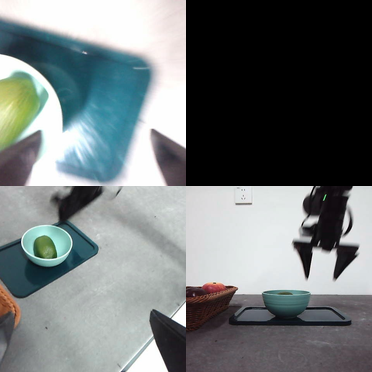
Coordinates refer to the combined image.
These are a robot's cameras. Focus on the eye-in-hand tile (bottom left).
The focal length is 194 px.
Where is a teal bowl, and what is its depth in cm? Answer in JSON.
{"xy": [66, 244], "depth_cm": 50.0}
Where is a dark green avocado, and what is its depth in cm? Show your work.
Pixel: (46, 246)
Edge pixels: (34, 247), (55, 247)
Size in the image = 55 - 34 = 21 px
Real size: about 5.1 cm
Depth = focal length * real size / size in the image = 194 * 5.1 / 21 = 47.1 cm
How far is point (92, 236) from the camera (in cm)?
59.0
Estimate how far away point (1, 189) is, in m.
0.68
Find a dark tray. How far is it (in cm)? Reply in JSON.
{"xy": [79, 252], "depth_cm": 54.0}
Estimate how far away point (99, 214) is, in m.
0.67
